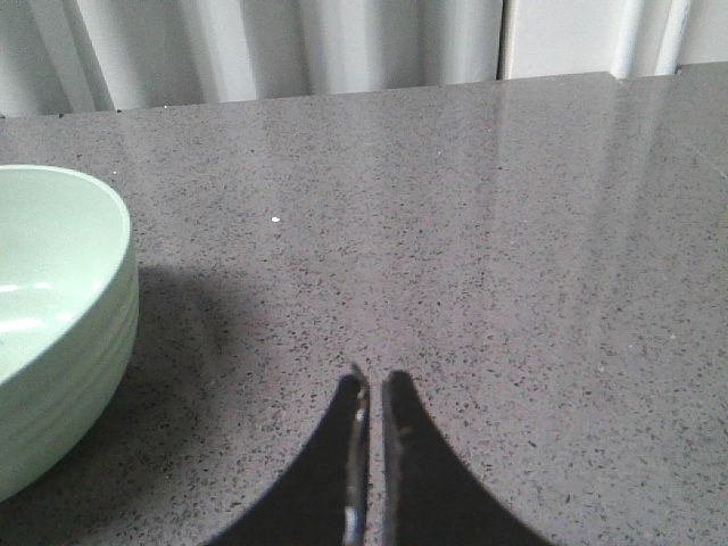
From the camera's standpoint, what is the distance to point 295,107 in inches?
23.31

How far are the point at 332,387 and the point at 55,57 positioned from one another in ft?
1.760

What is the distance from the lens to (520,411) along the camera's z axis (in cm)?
27.1

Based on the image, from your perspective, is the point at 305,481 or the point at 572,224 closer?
the point at 305,481

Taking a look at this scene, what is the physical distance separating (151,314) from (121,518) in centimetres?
13.2

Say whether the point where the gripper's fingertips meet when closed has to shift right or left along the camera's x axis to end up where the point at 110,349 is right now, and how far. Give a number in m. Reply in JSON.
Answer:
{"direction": "left", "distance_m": 0.106}

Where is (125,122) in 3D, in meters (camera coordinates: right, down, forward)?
(-0.253, -0.145, 0.585)

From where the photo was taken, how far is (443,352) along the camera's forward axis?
0.304 m

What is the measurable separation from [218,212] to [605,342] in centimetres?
29.0

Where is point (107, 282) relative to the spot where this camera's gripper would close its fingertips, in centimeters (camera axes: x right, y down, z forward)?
(-10.2, -2.4, 10.0)

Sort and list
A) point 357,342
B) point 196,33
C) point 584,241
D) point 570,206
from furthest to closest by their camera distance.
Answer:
point 196,33 > point 570,206 > point 584,241 > point 357,342

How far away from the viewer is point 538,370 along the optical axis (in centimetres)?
29.0

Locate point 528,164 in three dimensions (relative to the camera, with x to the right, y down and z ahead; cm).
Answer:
(13.2, -8.0, 46.3)

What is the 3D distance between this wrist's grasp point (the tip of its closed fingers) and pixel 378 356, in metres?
0.189

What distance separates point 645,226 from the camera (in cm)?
38.3

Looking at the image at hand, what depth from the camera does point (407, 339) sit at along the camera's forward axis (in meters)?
0.313

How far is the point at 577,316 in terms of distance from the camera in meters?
0.319

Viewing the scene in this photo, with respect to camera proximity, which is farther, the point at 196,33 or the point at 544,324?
the point at 196,33

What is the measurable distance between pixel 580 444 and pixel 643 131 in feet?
1.125

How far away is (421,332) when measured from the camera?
0.317m

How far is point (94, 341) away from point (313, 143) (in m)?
0.341

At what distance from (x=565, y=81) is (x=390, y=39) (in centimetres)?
19.2

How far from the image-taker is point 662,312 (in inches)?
12.52

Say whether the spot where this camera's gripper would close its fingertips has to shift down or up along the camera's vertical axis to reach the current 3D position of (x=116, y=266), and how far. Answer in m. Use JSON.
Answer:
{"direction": "up", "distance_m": 0.030}

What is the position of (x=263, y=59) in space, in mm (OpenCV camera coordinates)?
(-112, -215, 599)

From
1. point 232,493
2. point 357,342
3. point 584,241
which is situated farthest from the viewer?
point 584,241
